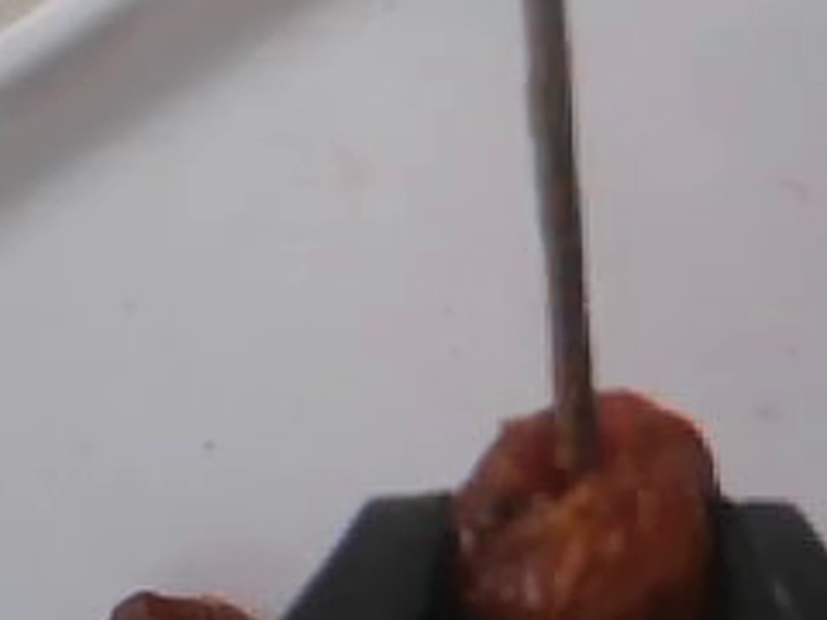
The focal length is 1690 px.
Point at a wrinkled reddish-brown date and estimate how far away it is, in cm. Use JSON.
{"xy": [587, 573], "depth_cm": 10.6}
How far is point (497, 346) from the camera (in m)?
0.240
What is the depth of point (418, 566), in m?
0.104
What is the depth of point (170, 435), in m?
0.250
